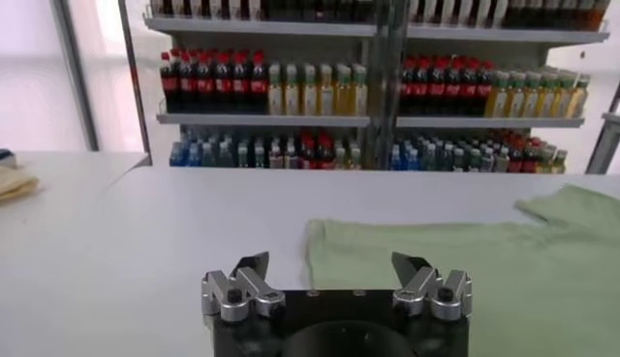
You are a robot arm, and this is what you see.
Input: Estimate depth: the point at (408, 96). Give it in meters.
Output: 1.332 meters
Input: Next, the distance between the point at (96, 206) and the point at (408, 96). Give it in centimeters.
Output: 120.0 centimeters
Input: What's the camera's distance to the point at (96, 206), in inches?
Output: 17.3 inches
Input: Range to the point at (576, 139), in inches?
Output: 75.4 inches
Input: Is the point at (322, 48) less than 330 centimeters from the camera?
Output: Yes
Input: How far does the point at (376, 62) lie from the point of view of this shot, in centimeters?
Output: 125.2 centimeters
